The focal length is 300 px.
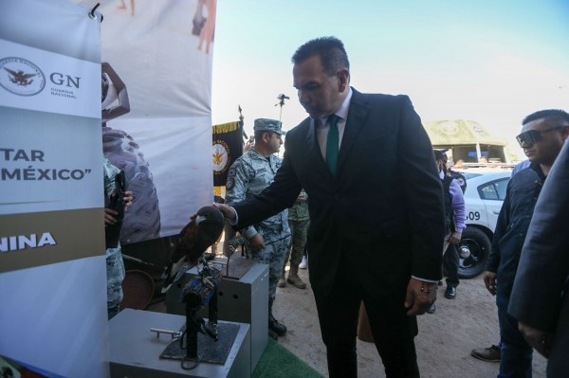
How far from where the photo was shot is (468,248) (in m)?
4.84

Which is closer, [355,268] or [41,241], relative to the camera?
[41,241]

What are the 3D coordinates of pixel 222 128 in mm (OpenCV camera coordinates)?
(-876, -856, 4270)

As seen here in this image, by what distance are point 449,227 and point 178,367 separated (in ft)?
11.5

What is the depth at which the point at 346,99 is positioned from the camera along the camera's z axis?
5.14 ft

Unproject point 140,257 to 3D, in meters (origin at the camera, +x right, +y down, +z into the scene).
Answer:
(-1.60, 0.76, 3.38)

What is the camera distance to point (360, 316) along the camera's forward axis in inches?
116

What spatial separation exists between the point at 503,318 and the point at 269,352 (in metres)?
1.82

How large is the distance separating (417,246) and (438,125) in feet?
98.8

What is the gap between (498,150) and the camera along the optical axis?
951 inches

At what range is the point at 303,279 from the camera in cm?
466

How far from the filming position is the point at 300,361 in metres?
2.60

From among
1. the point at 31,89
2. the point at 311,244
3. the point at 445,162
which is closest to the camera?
the point at 31,89

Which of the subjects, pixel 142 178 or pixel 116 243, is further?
pixel 142 178

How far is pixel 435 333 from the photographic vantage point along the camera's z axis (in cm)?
315

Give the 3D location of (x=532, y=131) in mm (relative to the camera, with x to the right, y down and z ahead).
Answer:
(1519, -354, 1854)

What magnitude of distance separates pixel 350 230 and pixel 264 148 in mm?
1874

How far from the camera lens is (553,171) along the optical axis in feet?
3.21

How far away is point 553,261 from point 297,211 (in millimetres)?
3113

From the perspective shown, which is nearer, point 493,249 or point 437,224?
point 437,224

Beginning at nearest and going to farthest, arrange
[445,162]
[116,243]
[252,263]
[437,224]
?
1. [437,224]
2. [116,243]
3. [252,263]
4. [445,162]

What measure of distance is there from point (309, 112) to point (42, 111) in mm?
1117

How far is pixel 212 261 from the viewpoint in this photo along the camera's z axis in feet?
7.66
